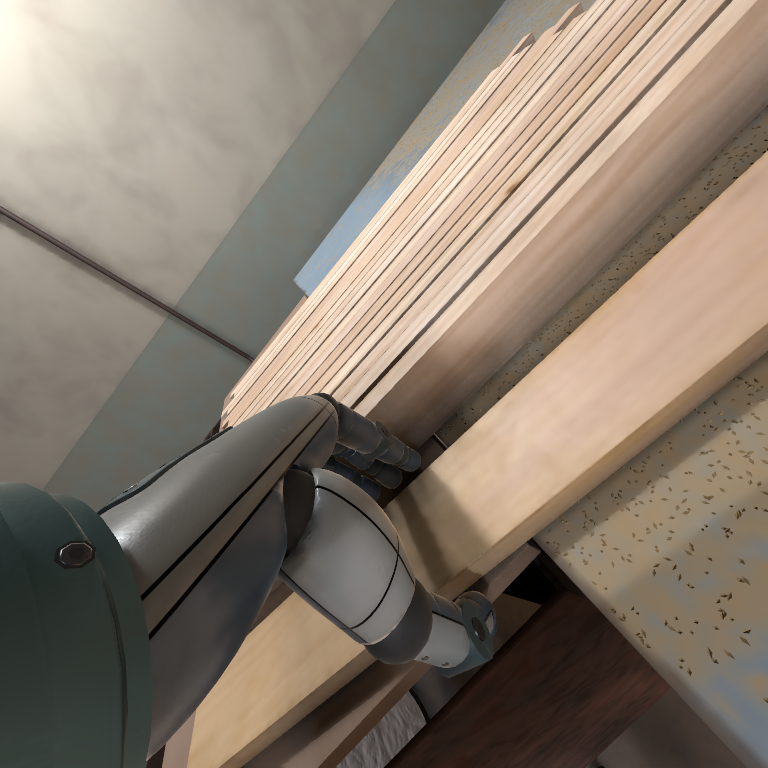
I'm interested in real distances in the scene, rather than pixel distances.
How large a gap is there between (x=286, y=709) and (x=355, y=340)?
23.9 cm

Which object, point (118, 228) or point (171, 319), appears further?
point (171, 319)

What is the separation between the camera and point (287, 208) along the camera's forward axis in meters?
1.001

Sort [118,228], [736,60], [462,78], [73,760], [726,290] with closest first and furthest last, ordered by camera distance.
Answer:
[73,760], [726,290], [736,60], [462,78], [118,228]

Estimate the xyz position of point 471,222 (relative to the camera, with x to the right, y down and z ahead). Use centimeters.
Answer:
(6.5, -11.9, 22.8)

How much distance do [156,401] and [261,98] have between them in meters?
1.006

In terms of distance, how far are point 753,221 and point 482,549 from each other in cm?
18.4

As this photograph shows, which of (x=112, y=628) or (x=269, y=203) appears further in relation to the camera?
(x=269, y=203)

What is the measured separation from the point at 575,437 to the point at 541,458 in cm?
1.7

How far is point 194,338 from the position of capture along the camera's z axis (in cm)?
105.5

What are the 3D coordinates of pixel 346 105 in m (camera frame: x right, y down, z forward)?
(-0.115, -0.855, 0.949)

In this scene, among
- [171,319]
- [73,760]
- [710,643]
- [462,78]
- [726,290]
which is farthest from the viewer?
[171,319]

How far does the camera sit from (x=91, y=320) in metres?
0.939

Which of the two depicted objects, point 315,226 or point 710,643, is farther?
point 315,226

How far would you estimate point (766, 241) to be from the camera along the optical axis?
125 mm

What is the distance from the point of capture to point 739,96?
16.6cm

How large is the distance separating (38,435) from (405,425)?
55.10 inches

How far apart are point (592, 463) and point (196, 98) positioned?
121.6 cm

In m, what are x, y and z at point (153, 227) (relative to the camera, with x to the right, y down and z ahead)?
(-0.674, -0.458, 0.904)

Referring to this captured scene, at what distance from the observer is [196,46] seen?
79.3cm

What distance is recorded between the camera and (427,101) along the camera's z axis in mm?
1022

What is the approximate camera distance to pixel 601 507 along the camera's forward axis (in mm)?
133

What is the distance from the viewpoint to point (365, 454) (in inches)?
6.34
